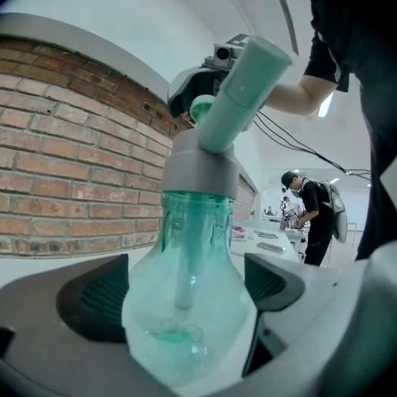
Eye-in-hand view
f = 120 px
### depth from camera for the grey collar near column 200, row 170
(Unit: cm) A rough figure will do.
7

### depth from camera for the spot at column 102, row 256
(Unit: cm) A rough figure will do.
30

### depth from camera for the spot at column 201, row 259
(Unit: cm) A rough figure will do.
7

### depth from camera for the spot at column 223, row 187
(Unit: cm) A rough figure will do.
7

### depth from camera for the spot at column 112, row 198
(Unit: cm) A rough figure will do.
34

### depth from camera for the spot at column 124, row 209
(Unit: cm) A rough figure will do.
38

